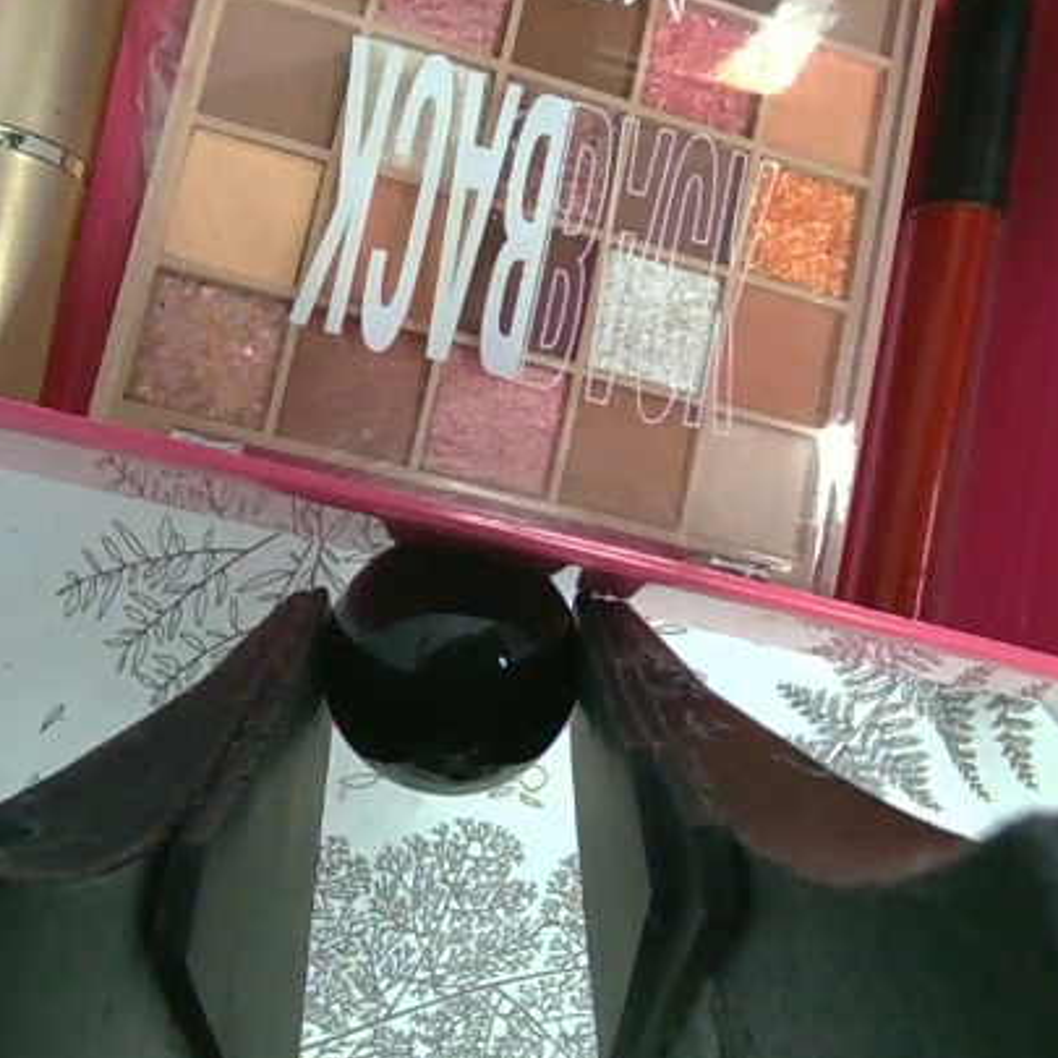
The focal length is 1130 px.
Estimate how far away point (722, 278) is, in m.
0.159
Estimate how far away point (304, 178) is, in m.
0.146
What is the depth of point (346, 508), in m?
0.129
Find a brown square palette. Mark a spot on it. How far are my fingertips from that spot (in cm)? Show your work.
Where the fingertips would meet: at (466, 624), depth ≈ 14.9 cm
Brown square palette: at (513, 249), depth ≈ 15.1 cm
Forward = object depth - fingertip depth = 15.1 - 14.9 = 0.2 cm
Right of the fingertips ≈ 0.6 cm
Down from the fingertips ≈ -5.0 cm
Distance = √(forward² + right² + down²) = √(0.2² + 0.6² + (-5.0)²) = 5.0 cm
